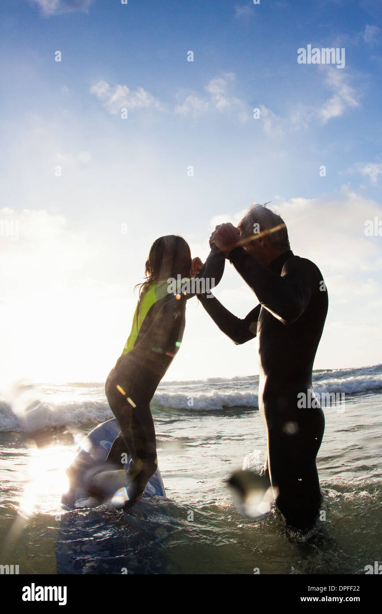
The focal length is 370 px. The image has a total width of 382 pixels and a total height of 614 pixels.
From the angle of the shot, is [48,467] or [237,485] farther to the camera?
[48,467]

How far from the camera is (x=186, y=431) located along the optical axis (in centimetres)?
1007

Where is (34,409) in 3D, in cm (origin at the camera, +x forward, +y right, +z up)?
(1080, -455, -298)

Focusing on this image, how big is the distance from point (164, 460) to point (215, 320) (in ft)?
12.8

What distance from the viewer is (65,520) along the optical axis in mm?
3023

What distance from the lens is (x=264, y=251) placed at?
2887 millimetres

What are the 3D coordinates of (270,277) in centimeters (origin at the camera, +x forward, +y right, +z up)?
(226, 49, 18)

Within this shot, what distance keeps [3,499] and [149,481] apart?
1.41m

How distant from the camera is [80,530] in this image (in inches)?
109

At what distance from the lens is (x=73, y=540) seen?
262 cm

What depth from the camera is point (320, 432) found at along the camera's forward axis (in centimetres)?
261

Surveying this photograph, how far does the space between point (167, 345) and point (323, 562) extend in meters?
1.74

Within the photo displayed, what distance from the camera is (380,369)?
22688 mm

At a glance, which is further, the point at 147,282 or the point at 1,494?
the point at 1,494

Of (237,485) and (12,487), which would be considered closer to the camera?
(237,485)

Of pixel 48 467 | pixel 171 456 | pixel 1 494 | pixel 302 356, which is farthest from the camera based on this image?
pixel 171 456

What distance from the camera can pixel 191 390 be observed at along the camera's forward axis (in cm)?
1736

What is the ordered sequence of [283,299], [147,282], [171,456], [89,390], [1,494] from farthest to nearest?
[89,390]
[171,456]
[1,494]
[147,282]
[283,299]

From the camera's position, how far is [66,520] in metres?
3.02

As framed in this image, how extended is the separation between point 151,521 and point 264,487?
92cm

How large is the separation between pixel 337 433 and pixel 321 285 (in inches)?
205

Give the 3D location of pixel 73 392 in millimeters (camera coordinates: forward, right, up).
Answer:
(15844, -5033, -3641)

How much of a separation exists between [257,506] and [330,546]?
0.64 metres
